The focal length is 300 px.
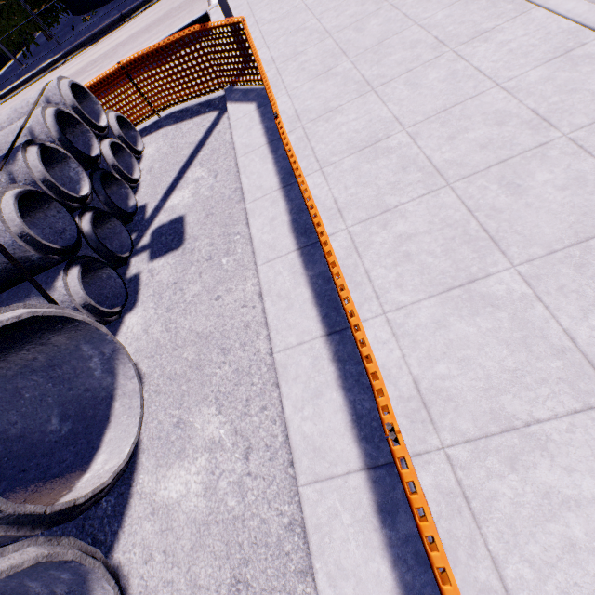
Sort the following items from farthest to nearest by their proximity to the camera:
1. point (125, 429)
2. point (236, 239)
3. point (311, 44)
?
point (311, 44) > point (236, 239) > point (125, 429)

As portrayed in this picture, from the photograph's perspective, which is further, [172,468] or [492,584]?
[172,468]

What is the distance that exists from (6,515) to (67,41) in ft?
84.1

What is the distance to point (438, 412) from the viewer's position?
8.09ft

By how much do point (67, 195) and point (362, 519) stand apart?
5507 mm

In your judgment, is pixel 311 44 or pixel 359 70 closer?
pixel 359 70

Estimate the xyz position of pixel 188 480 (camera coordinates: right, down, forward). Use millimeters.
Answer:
(-1134, 1896, 3088)

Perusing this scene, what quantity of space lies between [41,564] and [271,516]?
186 centimetres

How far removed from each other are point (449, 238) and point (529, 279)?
0.81m

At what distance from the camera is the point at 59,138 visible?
4758mm

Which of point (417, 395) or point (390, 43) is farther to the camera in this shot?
point (390, 43)

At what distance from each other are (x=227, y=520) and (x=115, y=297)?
3.67 m

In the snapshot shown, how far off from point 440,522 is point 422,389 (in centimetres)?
94

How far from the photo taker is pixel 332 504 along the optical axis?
7.98 ft

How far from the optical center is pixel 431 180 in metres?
3.57

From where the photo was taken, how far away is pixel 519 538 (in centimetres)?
198

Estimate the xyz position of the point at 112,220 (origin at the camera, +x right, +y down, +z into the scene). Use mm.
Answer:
(-3258, -1347, 5227)

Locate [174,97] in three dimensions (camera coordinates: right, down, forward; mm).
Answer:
(-3312, -5387, 8000)

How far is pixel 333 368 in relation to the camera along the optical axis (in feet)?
9.66

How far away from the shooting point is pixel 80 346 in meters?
3.67

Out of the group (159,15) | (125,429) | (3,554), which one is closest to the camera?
(3,554)

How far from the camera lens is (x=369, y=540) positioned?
2244 mm

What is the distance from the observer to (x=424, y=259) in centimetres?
314
